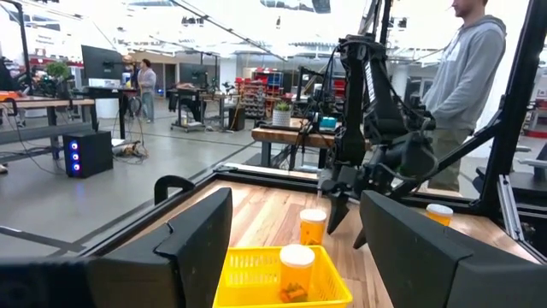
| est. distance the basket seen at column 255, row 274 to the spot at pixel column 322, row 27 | 4.84 meters |
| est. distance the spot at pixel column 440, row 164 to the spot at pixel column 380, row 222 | 0.70 meters |
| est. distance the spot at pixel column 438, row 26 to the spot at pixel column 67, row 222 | 5.13 meters |
